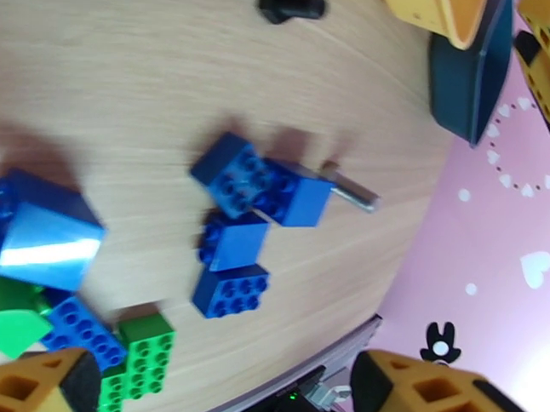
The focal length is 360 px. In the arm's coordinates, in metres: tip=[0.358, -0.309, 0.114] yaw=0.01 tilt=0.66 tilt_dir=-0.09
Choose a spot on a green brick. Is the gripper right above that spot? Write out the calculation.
Green brick: at (147, 336)
Where the gripper would land: (91, 209)
Error right in the picture ≈ 0.009 m
Error up in the picture ≈ -0.085 m
Picture right, in the arm's axes = (cos(yaw), sin(yaw)) = (cos(0.01), sin(0.01)) = (1.000, 0.010)
Picture up, in the arm's axes = (-sin(yaw), cos(yaw)) = (-0.010, 1.000)
Move = error right * picture right + error up * picture up = 0.009 * (1.000, 0.010) + (-0.085) * (-0.010, 1.000) = (0.010, -0.085) m
New position = tip + move = (0.358, -0.309) + (0.010, -0.085) = (0.368, -0.394) m
Length of the move = sqrt(0.010^2 + (-0.085)^2) = 0.086 m
Lined up (within 0.02 m)? 0.086 >= 0.02, so no
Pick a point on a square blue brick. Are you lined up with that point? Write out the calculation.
Square blue brick: at (43, 231)
Where the gripper would land: (91, 209)
Error right in the picture ≈ -0.028 m
Error up in the picture ≈ 0.017 m, after correcting for the viewing angle (in raw pixels, the point is below the landing spot)
Picture right, in the arm's axes = (cos(yaw), sin(yaw)) = (cos(0.01), sin(0.01)) = (1.000, 0.010)
Picture up, in the arm's axes = (-sin(yaw), cos(yaw)) = (-0.010, 1.000)
Move = error right * picture right + error up * picture up = -0.028 * (1.000, 0.010) + 0.017 * (-0.010, 1.000) = (-0.028, 0.017) m
New position = tip + move = (0.358, -0.309) + (-0.028, 0.017) = (0.330, -0.292) m
Length of the move = sqrt((-0.028)^2 + 0.017^2) = 0.033 m
Lined up (within 0.02 m)? 0.033 >= 0.02, so no
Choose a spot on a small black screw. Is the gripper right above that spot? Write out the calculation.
Small black screw: at (279, 3)
Where the gripper would land: (91, 209)
Error right in the picture ≈ 0.099 m
Error up in the picture ≈ 0.089 m
Picture right, in the arm's axes = (cos(yaw), sin(yaw)) = (cos(0.01), sin(0.01)) = (1.000, 0.010)
Picture up, in the arm's axes = (-sin(yaw), cos(yaw)) = (-0.010, 1.000)
Move = error right * picture right + error up * picture up = 0.099 * (1.000, 0.010) + 0.089 * (-0.010, 1.000) = (0.098, 0.090) m
New position = tip + move = (0.358, -0.309) + (0.098, 0.090) = (0.456, -0.219) m
Length of the move = sqrt(0.098^2 + 0.090^2) = 0.133 m
Lined up (within 0.02 m)? 0.133 >= 0.02, so no
